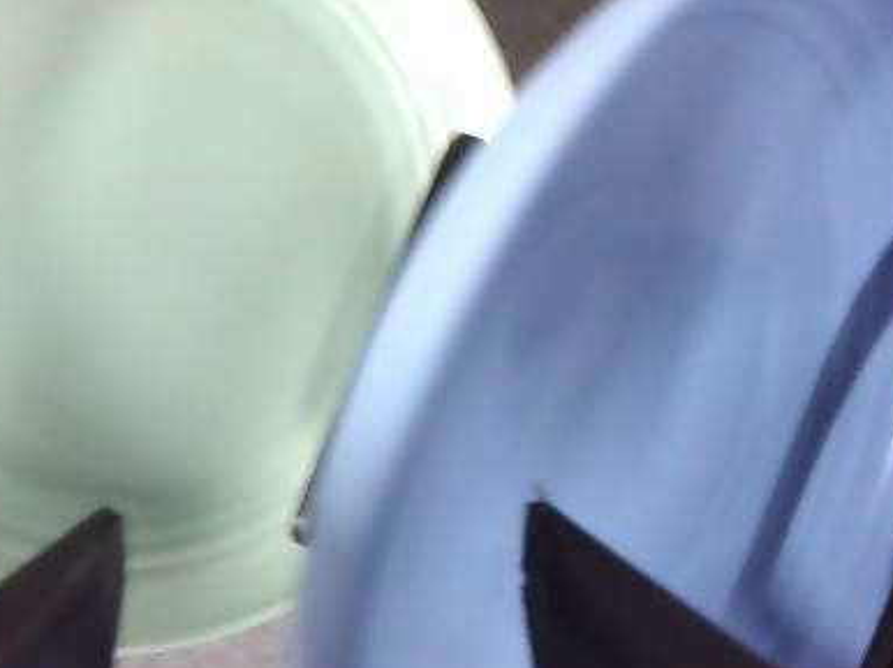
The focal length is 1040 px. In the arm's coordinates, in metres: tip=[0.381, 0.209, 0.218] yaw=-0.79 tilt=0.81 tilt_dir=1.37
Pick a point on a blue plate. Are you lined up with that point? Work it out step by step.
Blue plate: pixel (697, 310)
Going straight down, the gripper lands at: (660, 569)
Offset right in the picture ≈ 0.032 m
Offset up in the picture ≈ 0.041 m
Picture right, in the arm's axes = (cos(yaw), sin(yaw)) = (cos(-0.79), sin(-0.79)) = (0.704, -0.710)
Picture up, in the arm's axes = (-sin(yaw), cos(yaw)) = (0.710, 0.704)
Move = offset right × picture right + offset up × picture up = 0.032 × (0.704, -0.710) + 0.041 × (0.710, 0.704) = (0.052, 0.006) m
New position = tip + move = (0.381, 0.209) + (0.052, 0.006) = (0.433, 0.215) m
Distance to move = √(0.052² + 0.006²) = 0.052 m
Lined up (within 0.02 m)? 0.052 ≥ 0.02, so no
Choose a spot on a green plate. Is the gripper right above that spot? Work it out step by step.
Green plate: pixel (79, 149)
Going straight down, the gripper lands at: (660, 569)
Offset right in the picture ≈ -0.115 m
Offset up in the picture ≈ 0.103 m
Picture right, in the arm's axes = (cos(yaw), sin(yaw)) = (cos(-0.79), sin(-0.79)) = (0.704, -0.710)
Picture up, in the arm's axes = (-sin(yaw), cos(yaw)) = (0.710, 0.704)
Move = offset right × picture right + offset up × picture up = -0.115 × (0.704, -0.710) + 0.103 × (0.710, 0.704) = (-0.008, 0.154) m
New position = tip + move = (0.381, 0.209) + (-0.008, 0.154) = (0.373, 0.363) m
Distance to move = √((-0.008)² + 0.154²) = 0.154 m
Lined up (within 0.02 m)? 0.154 ≥ 0.02, so no
